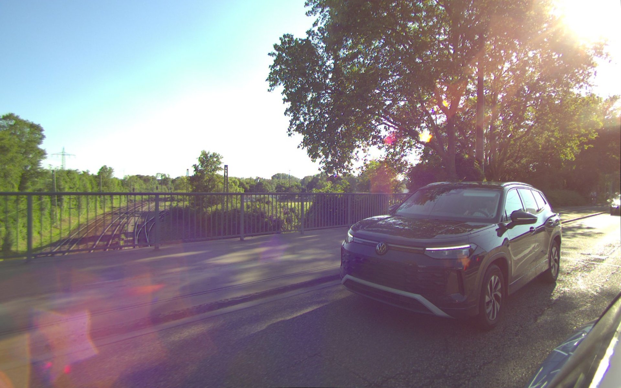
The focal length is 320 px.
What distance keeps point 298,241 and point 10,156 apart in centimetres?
5434

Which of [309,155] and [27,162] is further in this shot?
[27,162]

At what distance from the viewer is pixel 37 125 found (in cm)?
5315

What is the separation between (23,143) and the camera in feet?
166

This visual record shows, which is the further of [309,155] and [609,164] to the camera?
[609,164]

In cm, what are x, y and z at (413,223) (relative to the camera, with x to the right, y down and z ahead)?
(133, 40, 398)

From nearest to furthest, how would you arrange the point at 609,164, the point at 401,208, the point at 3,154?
1. the point at 401,208
2. the point at 609,164
3. the point at 3,154

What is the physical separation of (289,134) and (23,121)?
5629cm

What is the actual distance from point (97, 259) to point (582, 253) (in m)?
39.9

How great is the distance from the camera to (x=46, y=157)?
192ft

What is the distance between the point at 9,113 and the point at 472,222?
220ft

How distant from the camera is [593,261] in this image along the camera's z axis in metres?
6.85

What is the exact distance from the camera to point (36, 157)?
54970 millimetres

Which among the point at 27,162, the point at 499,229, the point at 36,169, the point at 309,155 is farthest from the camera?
the point at 36,169

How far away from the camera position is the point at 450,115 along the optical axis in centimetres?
1821

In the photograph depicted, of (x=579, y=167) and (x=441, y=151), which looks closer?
(x=441, y=151)

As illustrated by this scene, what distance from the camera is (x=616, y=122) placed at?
132 feet

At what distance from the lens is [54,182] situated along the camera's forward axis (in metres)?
63.4

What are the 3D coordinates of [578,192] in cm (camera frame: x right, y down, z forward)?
(2985, 23, 3527)

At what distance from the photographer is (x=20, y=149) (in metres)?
48.8

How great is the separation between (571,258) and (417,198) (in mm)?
4655

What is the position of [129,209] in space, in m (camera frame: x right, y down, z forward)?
(-3.58, 0.36, 6.49)

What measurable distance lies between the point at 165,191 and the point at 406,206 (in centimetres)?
502
